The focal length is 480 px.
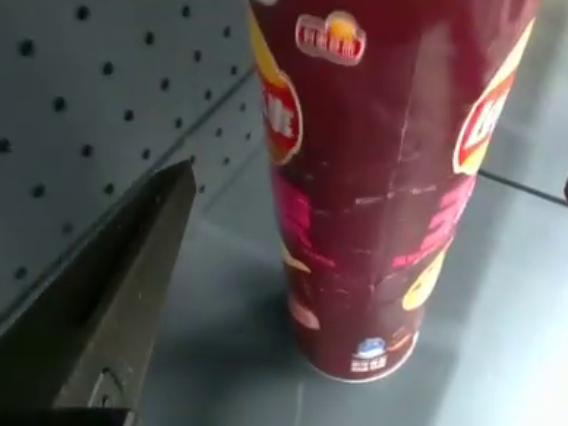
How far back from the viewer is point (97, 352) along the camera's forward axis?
7.9cm

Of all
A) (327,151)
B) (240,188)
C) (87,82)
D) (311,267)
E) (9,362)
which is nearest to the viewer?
(9,362)

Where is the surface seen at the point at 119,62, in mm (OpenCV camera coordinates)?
(-69, -64, 213)

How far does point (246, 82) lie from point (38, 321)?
235 mm

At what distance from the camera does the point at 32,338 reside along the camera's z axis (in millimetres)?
78

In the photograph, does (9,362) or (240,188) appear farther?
(240,188)

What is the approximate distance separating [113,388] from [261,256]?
19.1 cm

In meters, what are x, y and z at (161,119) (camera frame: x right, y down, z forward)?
(-0.059, -0.047, 0.247)

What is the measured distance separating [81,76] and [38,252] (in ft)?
0.246

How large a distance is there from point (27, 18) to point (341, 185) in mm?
131

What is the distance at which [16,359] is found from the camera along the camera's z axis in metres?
0.075

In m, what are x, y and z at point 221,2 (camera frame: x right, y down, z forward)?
(-0.031, -0.108, 0.250)

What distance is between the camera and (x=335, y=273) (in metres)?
0.144

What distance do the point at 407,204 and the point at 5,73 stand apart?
0.144 meters

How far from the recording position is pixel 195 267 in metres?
0.269

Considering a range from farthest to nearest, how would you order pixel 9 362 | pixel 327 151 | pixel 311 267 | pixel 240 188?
pixel 240 188 → pixel 311 267 → pixel 327 151 → pixel 9 362

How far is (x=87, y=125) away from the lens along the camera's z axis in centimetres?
21.1

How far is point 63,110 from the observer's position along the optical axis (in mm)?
199

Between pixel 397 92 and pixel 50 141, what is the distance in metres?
0.157

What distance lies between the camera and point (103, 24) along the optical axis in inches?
7.81

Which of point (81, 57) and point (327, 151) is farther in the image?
point (81, 57)

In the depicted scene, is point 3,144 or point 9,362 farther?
point 3,144

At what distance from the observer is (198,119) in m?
0.271
